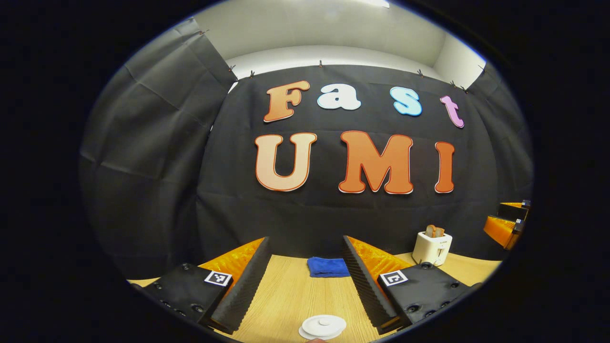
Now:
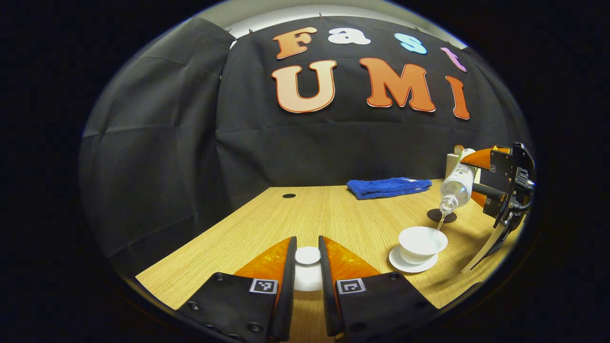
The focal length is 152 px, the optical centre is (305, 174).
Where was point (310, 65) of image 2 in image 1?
[292, 136]
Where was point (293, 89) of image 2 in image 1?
[271, 163]
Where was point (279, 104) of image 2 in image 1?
[256, 176]
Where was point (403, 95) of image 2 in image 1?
[379, 178]
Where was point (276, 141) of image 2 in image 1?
[248, 211]
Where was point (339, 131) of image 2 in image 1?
[307, 211]
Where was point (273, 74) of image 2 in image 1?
[256, 141]
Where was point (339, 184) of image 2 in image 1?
[303, 257]
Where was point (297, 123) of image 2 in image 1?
[269, 199]
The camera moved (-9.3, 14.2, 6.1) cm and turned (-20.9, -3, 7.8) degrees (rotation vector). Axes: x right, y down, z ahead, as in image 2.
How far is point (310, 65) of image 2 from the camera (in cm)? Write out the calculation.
Same point in image 1: (292, 136)
Lens distortion: too large to triangulate
Depth by eye: about 52.2 cm
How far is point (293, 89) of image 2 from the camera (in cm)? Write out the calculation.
Same point in image 1: (271, 163)
Lens distortion: too large to triangulate
Depth by eye: about 57.6 cm
